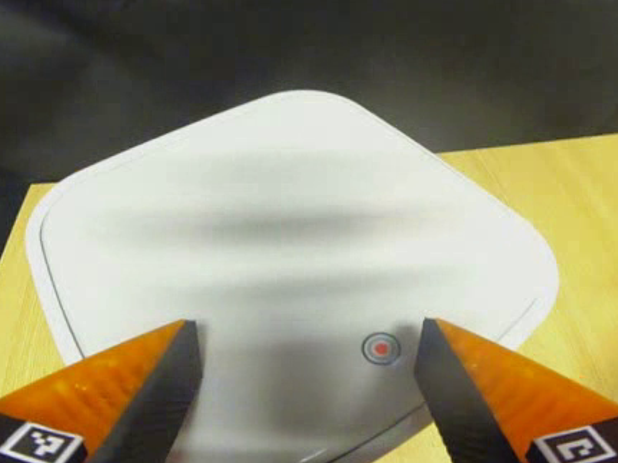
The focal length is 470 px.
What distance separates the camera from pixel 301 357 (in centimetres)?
18.3

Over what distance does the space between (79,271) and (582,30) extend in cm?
58.7

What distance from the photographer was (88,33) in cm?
38.0

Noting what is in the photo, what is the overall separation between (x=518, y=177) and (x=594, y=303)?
0.257 m

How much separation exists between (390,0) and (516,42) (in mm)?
180

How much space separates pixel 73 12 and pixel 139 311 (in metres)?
0.351

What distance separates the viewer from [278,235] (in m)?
0.228

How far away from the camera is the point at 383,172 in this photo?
257mm

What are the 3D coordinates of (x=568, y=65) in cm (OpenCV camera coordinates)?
(34.6, -23.2, 49.7)

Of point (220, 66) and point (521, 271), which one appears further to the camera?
point (220, 66)

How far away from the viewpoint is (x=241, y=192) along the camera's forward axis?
0.248 meters

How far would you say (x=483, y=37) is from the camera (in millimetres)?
438

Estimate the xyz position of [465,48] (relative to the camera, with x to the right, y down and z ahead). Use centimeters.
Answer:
(17.7, -22.5, 45.1)

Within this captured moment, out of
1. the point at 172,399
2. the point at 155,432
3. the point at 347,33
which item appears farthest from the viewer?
the point at 347,33

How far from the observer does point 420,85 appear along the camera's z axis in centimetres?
50.0

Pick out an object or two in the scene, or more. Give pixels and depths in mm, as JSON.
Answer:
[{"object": "white garbage bin", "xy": [290, 253], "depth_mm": 221}, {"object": "small round button", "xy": [380, 349], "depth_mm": 186}]

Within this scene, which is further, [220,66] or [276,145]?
[220,66]

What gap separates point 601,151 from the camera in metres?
0.684
